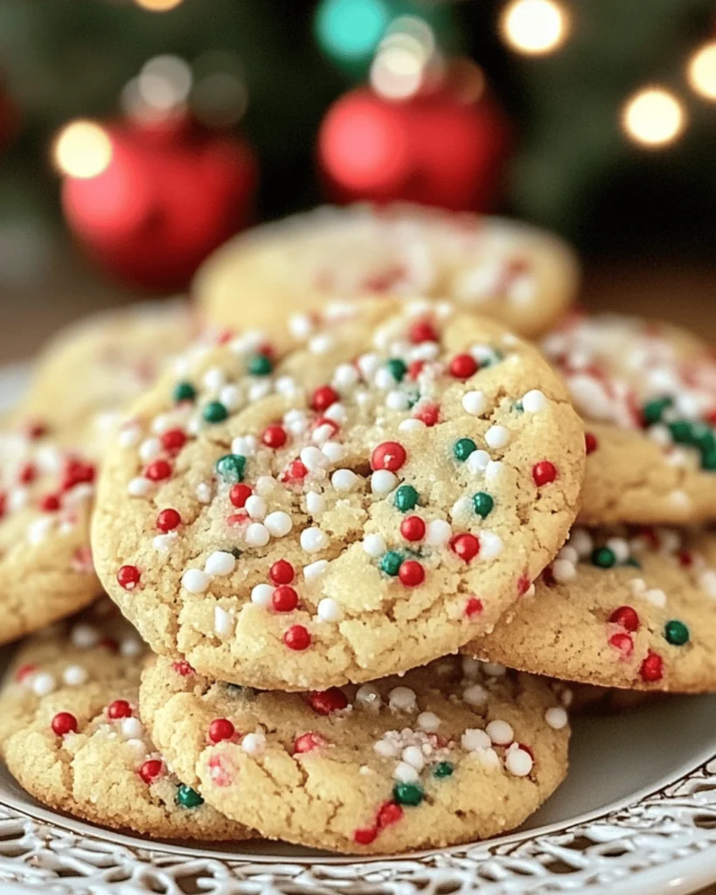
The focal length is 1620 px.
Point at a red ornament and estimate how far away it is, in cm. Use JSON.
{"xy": [162, 200], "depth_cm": 41.9}
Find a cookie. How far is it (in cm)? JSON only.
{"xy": [340, 498], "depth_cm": 28.1}
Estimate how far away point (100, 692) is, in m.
0.289
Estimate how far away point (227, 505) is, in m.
0.283
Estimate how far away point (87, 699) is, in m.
0.288
